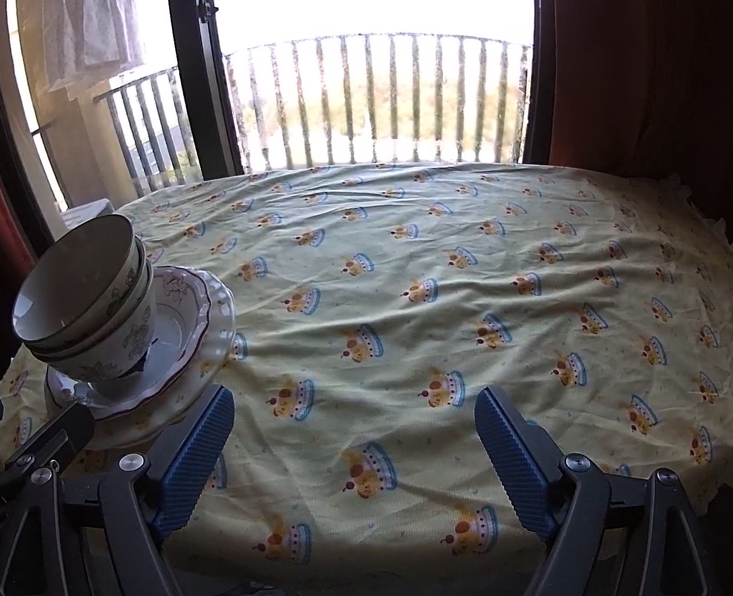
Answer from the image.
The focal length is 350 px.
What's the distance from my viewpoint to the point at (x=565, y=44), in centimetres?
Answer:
46.0 cm
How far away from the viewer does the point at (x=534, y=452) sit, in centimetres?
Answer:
7.6 cm
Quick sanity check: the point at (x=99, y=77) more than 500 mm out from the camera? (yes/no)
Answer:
yes
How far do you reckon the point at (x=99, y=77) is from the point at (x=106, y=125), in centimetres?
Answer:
137.2 cm
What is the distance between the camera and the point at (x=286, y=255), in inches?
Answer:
15.9 in
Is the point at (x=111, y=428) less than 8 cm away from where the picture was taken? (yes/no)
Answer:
no
